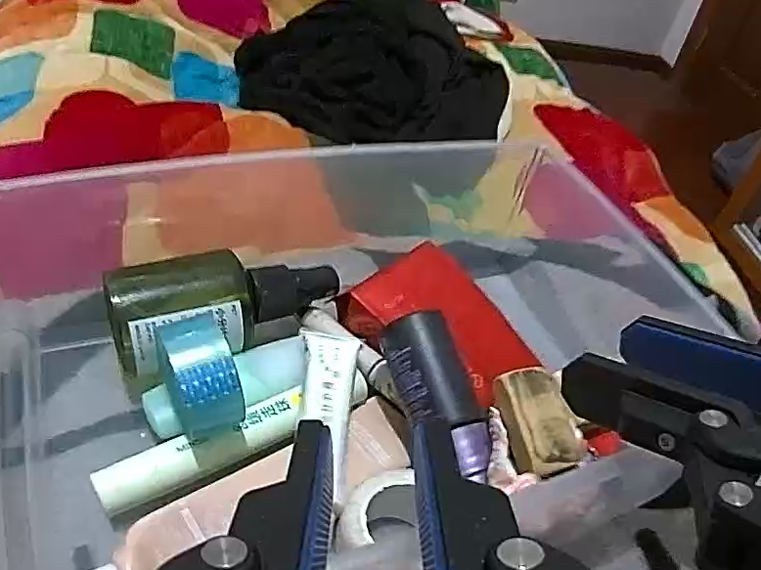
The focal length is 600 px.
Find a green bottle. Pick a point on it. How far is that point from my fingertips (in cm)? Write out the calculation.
Where the fingertips would meet: at (379, 443), depth ≈ 13.1 cm
Green bottle: at (159, 293), depth ≈ 20.1 cm
Forward = object depth − fingertip depth = 20.1 − 13.1 = 7.0 cm
Right of the fingertips ≈ -7.7 cm
Down from the fingertips ≈ -3.2 cm
Distance = √(forward² + right² + down²) = √(7.0² + (-7.7)² + (-3.2)²) = 10.9 cm
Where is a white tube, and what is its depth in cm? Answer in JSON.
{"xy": [333, 355], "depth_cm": 22.1}
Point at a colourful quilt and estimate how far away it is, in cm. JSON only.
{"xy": [88, 41], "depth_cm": 53.7}
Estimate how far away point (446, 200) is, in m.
0.273
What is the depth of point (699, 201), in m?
1.616
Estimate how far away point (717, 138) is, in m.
1.978
